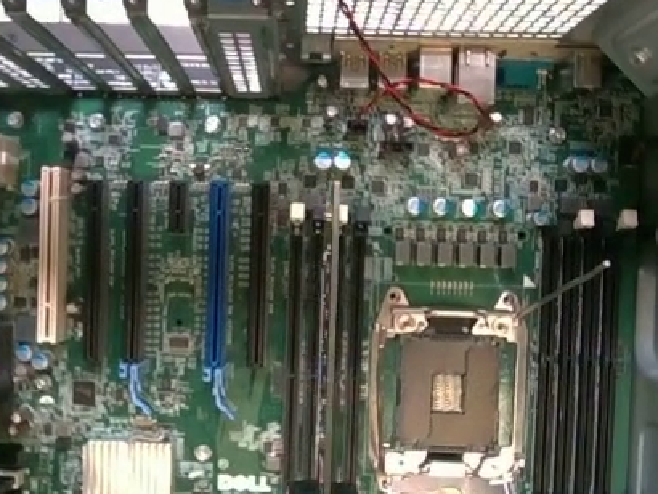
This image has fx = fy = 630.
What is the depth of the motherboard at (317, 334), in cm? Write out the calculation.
Actual size ≈ 31.0 cm
Endpoints: (14, 344), (630, 324)
Size in the image = √((630 - 14)² + (344 - 324)²) = 616 px
Depth = focal length × actual size / size in the image = 630 × 31.0 / 616 = 31.7 cm
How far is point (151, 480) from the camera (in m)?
0.313
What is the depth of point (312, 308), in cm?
31.6
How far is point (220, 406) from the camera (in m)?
0.303
